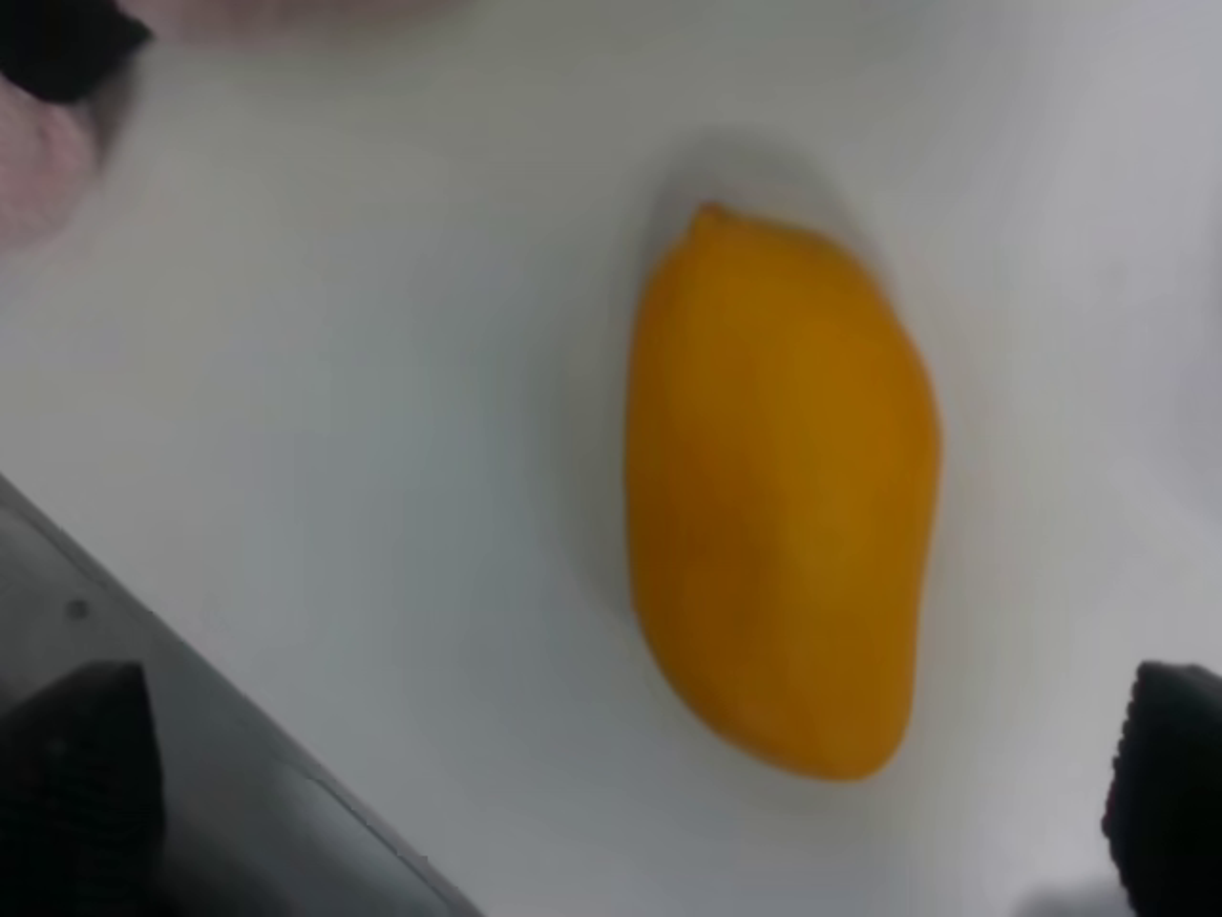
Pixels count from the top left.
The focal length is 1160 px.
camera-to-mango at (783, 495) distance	23.1 cm
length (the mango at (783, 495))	12.6 cm
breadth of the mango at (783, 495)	6.9 cm
